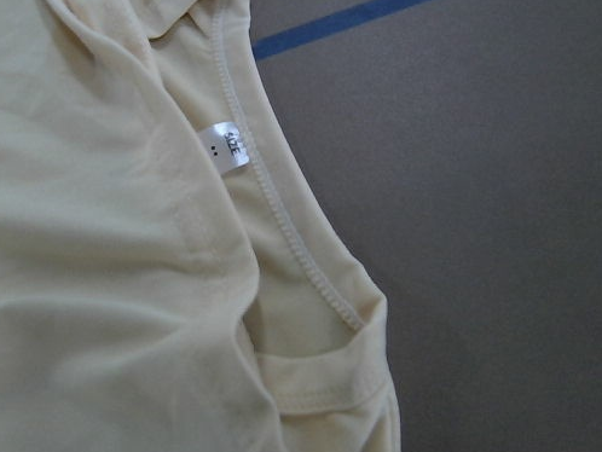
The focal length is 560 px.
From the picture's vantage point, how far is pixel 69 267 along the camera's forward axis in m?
0.20

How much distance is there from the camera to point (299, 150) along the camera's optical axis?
21.1cm

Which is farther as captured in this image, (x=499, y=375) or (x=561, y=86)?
(x=561, y=86)

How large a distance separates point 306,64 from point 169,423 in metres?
0.14

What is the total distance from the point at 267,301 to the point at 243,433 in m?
0.04

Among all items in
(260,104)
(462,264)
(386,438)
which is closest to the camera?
(386,438)

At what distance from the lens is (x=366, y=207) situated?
0.20 metres

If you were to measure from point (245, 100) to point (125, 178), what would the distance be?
56 millimetres

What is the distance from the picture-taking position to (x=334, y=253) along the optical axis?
7.38 inches

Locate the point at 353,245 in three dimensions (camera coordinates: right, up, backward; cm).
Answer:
(1.8, -0.7, -19.4)

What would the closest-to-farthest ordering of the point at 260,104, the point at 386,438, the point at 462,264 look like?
the point at 386,438 → the point at 462,264 → the point at 260,104

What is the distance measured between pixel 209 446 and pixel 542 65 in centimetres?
17.6

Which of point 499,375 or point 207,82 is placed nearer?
point 499,375

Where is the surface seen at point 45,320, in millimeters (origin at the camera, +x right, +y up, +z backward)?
(-87, -32, -187)

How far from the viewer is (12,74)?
227 millimetres

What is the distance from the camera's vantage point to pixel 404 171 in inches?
7.96

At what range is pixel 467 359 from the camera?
17.6 centimetres

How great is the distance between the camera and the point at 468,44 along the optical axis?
0.716ft

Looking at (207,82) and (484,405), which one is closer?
(484,405)

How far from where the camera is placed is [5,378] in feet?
0.60

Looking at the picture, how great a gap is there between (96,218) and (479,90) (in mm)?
149

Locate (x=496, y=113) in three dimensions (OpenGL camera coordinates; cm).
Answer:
(7.1, 4.1, -20.6)
